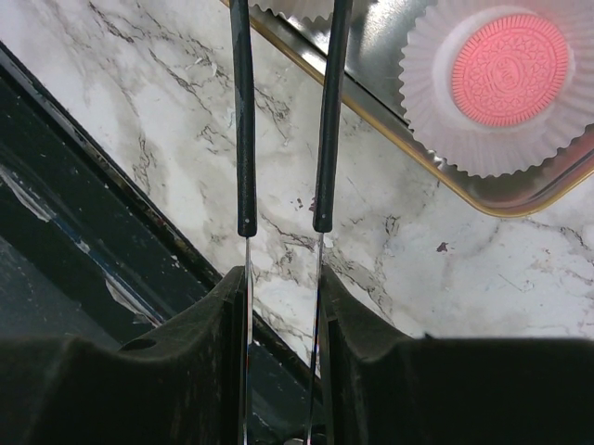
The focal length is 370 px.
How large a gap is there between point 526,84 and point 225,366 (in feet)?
0.527

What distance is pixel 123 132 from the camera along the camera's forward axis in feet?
0.753

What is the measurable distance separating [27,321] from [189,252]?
0.218 meters

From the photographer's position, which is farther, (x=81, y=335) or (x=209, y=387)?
(x=81, y=335)

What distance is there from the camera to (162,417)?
2.26 inches

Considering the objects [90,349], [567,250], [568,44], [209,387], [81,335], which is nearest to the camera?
[90,349]

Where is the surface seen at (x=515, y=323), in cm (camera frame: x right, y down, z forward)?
(13.2, 6.0, 22.1)

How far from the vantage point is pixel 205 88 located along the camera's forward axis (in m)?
0.203

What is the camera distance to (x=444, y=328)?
236 millimetres

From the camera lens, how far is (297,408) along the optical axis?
0.310 meters

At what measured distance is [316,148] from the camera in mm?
203

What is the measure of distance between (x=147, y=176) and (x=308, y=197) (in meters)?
0.110

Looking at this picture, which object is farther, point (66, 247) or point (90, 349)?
point (66, 247)

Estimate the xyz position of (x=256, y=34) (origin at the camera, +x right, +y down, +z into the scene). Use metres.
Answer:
(-0.022, -0.097, 0.183)

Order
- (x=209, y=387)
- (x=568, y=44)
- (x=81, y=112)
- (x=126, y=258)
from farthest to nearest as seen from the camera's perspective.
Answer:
(x=126, y=258) → (x=81, y=112) → (x=568, y=44) → (x=209, y=387)

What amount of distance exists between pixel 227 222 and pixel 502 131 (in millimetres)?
165

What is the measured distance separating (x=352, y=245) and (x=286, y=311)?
0.076 metres

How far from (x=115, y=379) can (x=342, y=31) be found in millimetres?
102

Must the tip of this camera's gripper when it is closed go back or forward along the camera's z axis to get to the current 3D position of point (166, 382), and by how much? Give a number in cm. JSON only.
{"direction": "back", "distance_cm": 9.7}

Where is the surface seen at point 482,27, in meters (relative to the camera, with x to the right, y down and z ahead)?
(0.074, -0.081, 0.147)

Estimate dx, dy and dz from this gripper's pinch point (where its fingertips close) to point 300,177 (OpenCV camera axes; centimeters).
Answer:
(0.6, -4.7, 6.4)

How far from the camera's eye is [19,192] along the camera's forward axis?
0.271 metres

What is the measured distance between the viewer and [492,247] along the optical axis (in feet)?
0.667

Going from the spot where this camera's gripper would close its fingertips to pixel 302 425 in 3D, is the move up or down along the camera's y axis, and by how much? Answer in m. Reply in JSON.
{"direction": "down", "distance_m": 0.159}

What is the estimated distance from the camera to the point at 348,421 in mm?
66

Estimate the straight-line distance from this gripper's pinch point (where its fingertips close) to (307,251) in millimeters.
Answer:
87

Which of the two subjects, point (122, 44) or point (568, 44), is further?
point (122, 44)
